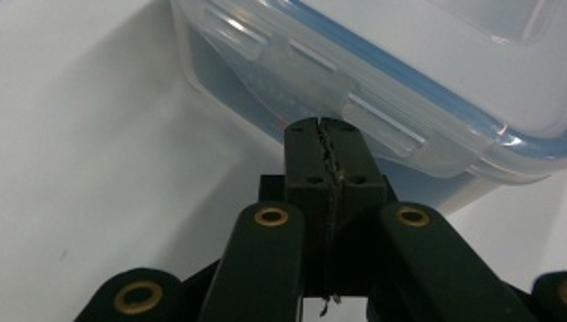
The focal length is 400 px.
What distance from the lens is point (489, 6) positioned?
191 mm

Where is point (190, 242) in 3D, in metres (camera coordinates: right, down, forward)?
(-0.030, 0.026, 0.130)

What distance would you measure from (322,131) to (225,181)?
0.055 metres

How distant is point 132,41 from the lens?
0.161m

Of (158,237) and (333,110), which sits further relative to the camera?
(158,237)

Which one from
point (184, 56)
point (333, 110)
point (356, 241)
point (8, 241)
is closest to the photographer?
point (356, 241)

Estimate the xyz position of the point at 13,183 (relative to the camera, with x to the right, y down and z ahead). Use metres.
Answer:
(-0.088, 0.007, 0.131)

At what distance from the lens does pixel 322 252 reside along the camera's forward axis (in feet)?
0.258

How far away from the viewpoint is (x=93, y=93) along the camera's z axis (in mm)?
148

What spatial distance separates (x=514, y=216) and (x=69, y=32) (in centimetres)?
18.5

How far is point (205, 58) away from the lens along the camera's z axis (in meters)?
0.131

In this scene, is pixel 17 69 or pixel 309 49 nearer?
pixel 309 49

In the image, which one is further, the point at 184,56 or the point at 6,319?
the point at 184,56

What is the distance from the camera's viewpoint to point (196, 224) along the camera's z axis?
5.23 inches

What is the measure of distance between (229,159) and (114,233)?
0.045 meters

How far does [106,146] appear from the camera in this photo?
14.0 cm

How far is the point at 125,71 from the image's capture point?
154 millimetres

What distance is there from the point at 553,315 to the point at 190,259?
9.9 centimetres

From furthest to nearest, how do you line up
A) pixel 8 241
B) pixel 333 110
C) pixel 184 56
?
1. pixel 184 56
2. pixel 8 241
3. pixel 333 110

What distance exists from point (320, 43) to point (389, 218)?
4.0 centimetres

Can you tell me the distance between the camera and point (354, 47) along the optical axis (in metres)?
0.083

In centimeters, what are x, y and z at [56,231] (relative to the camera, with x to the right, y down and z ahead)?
(-7.1, 2.2, 12.6)
